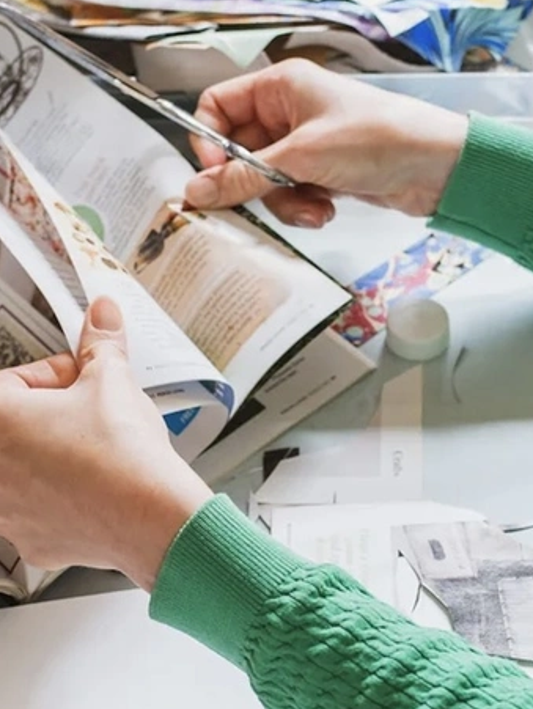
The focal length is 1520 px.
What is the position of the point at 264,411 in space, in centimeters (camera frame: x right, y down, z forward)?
(0, 3, 82)

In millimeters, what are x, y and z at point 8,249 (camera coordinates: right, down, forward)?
(-128, -52, 758)

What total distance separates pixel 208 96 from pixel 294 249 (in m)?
0.12

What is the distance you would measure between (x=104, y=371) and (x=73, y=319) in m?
0.04

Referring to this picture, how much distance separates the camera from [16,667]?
0.71m

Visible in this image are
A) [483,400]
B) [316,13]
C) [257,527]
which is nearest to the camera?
[257,527]

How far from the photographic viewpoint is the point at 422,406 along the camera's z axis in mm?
820

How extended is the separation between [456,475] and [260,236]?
178mm

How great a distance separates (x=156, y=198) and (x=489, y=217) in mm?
189

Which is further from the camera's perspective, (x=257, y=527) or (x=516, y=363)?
(x=516, y=363)

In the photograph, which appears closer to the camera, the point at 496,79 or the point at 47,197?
the point at 47,197

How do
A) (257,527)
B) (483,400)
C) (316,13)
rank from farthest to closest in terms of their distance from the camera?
(316,13) → (483,400) → (257,527)

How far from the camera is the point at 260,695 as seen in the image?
647 millimetres

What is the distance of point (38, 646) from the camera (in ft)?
2.37

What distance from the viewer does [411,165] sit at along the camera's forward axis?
34.1 inches

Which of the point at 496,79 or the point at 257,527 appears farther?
the point at 496,79

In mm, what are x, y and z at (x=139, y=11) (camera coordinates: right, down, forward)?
(-82, -221, 988)

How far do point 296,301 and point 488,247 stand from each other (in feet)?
0.43

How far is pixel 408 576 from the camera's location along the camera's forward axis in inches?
28.6

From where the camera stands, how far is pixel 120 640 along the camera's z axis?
0.72 meters

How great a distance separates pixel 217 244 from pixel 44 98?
170 mm

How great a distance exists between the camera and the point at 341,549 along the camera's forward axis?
2.44ft

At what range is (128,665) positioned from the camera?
0.71m
